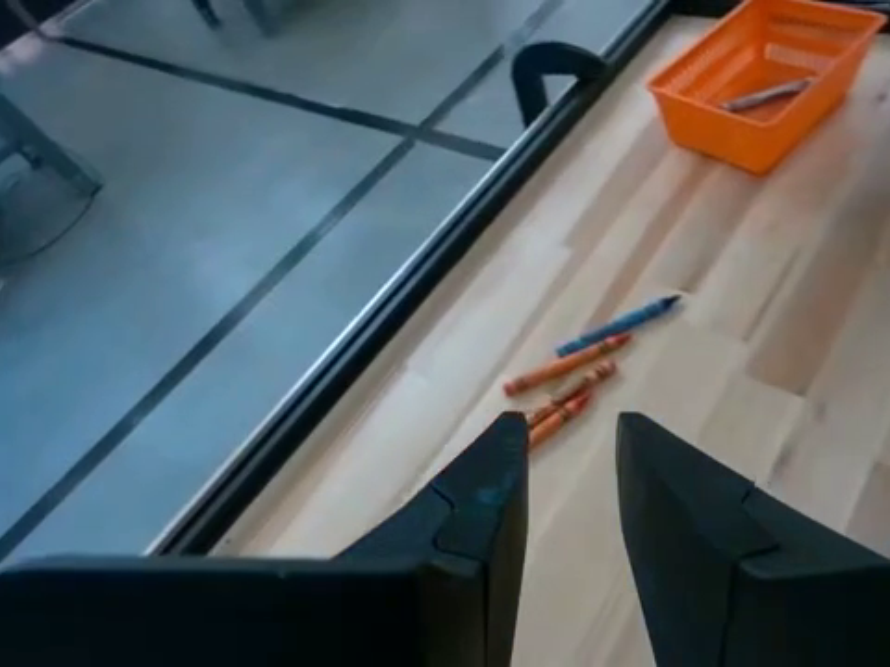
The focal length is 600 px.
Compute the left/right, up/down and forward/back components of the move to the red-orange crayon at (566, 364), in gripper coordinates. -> 1.7 centimetres to the right, then 9.6 centimetres down, then 27.1 centimetres forward
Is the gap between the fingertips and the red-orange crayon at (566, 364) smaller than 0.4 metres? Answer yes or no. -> Yes
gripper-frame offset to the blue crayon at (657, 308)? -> 7.9 centimetres to the right, then 6.4 centimetres down, then 29.3 centimetres forward
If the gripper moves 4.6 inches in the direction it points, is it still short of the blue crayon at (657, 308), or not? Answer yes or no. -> Yes
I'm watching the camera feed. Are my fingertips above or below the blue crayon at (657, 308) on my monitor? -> Below
